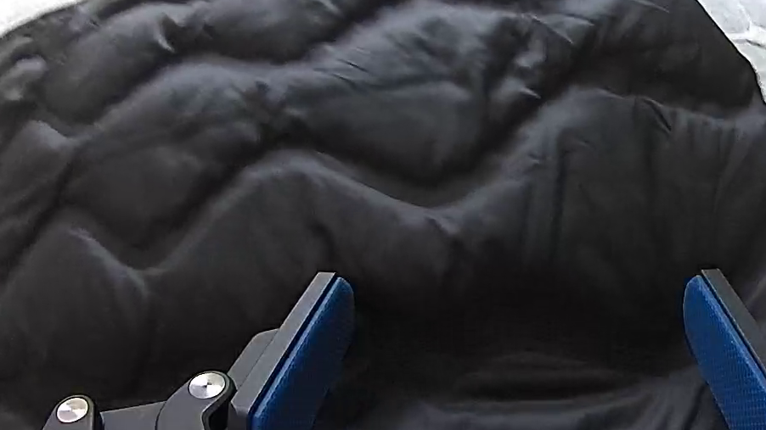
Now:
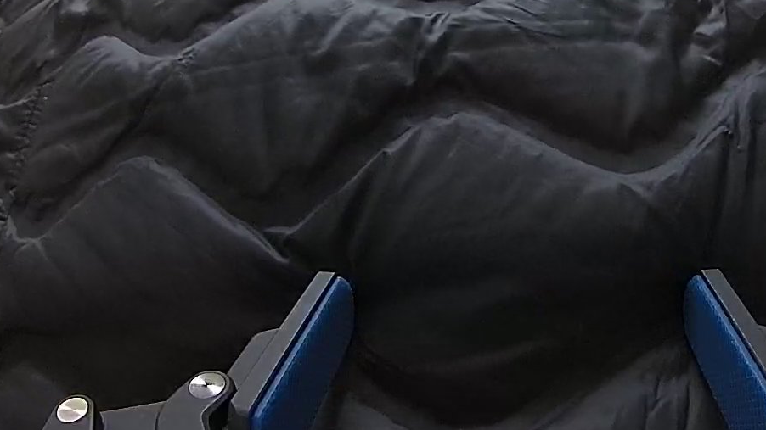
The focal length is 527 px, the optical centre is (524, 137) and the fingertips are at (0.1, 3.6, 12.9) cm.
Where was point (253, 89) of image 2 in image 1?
[136, 158]
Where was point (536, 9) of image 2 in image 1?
[362, 62]
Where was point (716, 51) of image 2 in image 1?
[532, 81]
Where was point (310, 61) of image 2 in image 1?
[178, 130]
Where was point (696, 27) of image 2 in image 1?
[514, 60]
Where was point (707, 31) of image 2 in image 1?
[525, 63]
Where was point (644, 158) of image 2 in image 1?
[452, 192]
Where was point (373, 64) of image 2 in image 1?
[225, 127]
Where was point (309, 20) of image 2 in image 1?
[178, 96]
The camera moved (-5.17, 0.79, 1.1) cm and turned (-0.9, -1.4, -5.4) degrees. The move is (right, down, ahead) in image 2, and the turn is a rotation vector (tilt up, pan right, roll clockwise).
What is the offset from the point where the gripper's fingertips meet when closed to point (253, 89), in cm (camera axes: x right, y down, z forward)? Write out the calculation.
In image 1: (136, 158)
Lens distortion: too large to triangulate
Depth by eye ≈ 13.8 cm
Right of the camera ≈ -7.8 cm
Down from the camera ≈ -1.4 cm
Offset = (right, down, depth) − fingertips = (-7.8, -1.4, 13.8) − (0.1, 3.6, 12.9) = (-7.9, -5.0, 0.9) cm
Between the fingers? no
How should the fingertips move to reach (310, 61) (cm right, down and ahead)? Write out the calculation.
In image 1: (178, 130)
Lens distortion: too large to triangulate
Depth by eye ≈ 14.2 cm
Right of the camera ≈ -6.2 cm
Down from the camera ≈ -2.2 cm
Offset = (right, down, depth) − fingertips = (-6.2, -2.2, 14.2) − (0.1, 3.6, 12.9) = (-6.3, -5.8, 1.3) cm
Between the fingers? no
